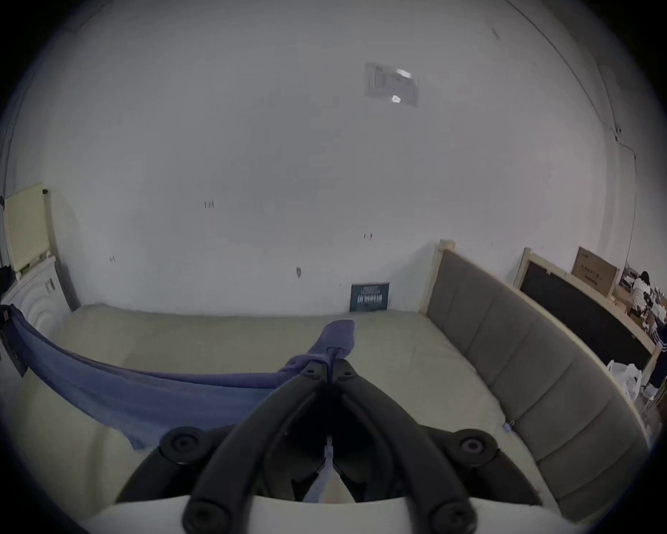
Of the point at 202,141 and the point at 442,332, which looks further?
the point at 442,332

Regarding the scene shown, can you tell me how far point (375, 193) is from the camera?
0.729 m

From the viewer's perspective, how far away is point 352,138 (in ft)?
2.103

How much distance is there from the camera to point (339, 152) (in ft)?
2.150

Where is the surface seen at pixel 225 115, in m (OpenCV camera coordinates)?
(-0.379, -0.535, 0.533)

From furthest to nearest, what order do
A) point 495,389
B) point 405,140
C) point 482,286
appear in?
point 405,140, point 482,286, point 495,389

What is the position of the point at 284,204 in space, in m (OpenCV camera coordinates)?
(-0.172, -0.220, 0.698)

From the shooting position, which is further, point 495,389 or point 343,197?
point 343,197

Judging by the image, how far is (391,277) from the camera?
2.858 feet

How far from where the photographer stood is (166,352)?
53.7 cm

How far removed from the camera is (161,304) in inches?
29.29

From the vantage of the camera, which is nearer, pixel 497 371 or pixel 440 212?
pixel 497 371

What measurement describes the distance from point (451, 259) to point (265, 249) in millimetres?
717

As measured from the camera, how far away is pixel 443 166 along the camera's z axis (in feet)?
2.336

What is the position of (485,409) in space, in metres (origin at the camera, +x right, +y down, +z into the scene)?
(0.418, 0.387, 0.374)

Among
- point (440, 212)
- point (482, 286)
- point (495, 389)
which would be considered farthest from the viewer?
point (440, 212)

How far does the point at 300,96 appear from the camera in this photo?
55.4 centimetres

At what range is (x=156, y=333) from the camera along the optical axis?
2.010 feet

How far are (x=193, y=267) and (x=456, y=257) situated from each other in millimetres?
1037

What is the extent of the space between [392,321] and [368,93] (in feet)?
2.956

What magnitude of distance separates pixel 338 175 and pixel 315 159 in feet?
0.320

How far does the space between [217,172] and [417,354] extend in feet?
3.086

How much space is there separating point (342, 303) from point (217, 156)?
0.766m
